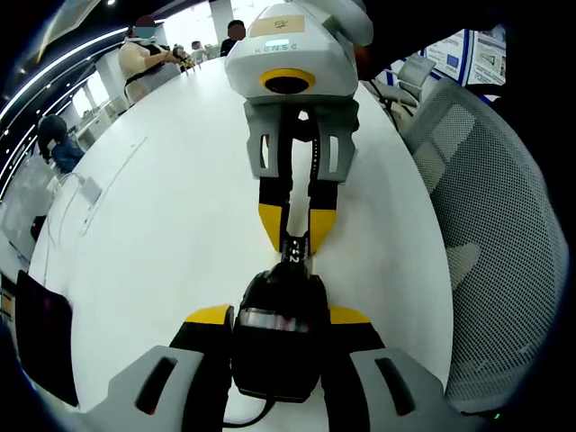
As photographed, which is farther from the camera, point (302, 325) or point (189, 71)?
point (189, 71)

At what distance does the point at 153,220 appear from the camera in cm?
21.9

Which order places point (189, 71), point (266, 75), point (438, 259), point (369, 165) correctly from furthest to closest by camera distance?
point (189, 71)
point (369, 165)
point (438, 259)
point (266, 75)

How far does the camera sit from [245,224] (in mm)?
205

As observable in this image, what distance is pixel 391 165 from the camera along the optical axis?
0.237 meters

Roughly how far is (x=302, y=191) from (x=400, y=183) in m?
0.134

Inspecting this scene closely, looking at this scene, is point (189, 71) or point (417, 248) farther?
point (189, 71)

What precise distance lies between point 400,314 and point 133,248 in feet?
1.057

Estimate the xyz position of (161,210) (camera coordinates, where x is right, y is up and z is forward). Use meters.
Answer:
(-0.171, 0.013, 0.228)

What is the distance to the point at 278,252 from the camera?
18.4 cm

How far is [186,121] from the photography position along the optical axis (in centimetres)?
37.7

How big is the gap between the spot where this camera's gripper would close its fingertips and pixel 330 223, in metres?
0.076

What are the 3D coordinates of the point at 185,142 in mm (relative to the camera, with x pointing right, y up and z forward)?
(-192, 151, 317)

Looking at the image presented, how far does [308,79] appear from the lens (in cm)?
7.6

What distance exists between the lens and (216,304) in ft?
0.524

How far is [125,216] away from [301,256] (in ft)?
0.924

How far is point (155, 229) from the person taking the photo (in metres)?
0.212

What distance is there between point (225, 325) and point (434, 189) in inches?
12.34

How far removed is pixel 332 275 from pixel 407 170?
193 millimetres

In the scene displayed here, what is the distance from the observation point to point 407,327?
13.2 cm

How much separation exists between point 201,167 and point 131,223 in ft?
0.462

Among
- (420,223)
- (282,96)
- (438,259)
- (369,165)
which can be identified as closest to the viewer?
(282,96)

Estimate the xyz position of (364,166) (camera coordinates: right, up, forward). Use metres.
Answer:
(0.111, 0.072, 0.238)

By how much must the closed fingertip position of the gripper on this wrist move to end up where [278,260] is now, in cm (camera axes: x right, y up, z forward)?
(-0.9, 1.9, 6.6)

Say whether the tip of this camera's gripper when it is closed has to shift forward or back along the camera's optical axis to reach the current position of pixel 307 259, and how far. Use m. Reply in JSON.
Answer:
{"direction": "forward", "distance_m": 0.060}

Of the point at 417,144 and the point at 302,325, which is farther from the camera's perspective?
the point at 417,144

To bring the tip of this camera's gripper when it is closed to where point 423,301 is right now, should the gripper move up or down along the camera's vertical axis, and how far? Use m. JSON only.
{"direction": "down", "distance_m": 0.024}
